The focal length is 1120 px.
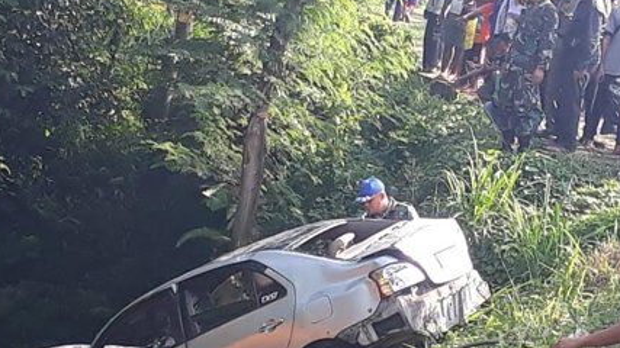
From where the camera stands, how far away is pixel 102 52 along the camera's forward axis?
13.6 m

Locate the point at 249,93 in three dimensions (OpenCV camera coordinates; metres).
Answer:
(-0.60, -0.79, 11.11)

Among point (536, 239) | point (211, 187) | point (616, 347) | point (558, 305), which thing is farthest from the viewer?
point (211, 187)

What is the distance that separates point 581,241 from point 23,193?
23.8 feet

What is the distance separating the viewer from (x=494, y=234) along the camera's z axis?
10.4 metres

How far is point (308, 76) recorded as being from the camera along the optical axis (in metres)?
11.4

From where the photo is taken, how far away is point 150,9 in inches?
548

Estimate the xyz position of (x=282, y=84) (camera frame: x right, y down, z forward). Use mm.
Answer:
(-275, -892, 11263)

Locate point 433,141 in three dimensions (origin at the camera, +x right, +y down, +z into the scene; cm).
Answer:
(149, -39, 1352)

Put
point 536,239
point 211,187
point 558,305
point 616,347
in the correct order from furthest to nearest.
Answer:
point 211,187 > point 536,239 > point 558,305 > point 616,347

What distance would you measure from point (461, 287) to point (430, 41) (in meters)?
8.75

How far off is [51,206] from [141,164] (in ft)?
4.08

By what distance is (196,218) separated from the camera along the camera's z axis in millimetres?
13706

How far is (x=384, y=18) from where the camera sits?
40.5 feet

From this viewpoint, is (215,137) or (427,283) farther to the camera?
(215,137)

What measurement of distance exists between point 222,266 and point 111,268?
5.68 metres

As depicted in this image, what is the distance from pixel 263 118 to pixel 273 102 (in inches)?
10.4

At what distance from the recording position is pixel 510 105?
11909 mm

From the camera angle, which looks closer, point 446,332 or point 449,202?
point 446,332

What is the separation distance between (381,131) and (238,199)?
292 cm

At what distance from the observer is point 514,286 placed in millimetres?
9229

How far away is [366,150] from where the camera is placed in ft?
44.6

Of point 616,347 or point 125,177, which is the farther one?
point 125,177
